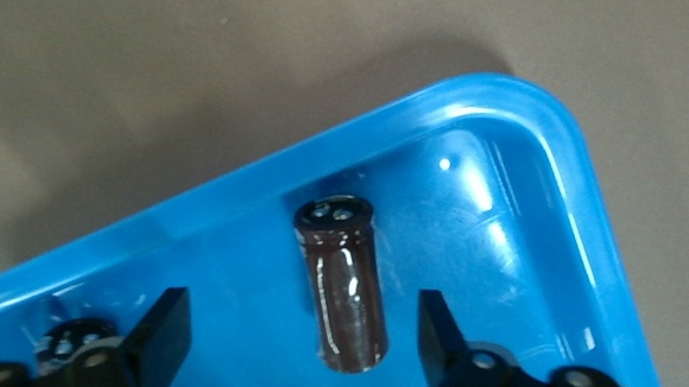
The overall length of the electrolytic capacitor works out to 0.07m.
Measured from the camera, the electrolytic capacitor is 0.16m away.
